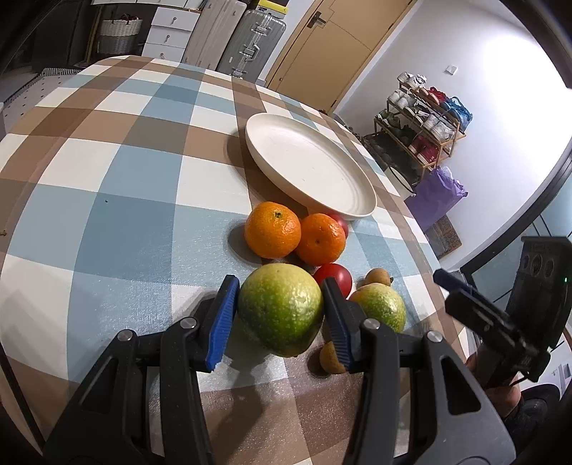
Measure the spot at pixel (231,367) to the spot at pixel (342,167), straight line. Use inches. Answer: about 15.2 in
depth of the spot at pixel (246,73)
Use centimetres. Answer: about 174.0 cm
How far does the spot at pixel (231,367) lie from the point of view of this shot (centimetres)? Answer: about 12.6 cm
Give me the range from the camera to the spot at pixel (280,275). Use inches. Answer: about 4.3 in
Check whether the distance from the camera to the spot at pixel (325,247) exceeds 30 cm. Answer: nope
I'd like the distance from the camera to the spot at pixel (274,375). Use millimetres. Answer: about 135 mm
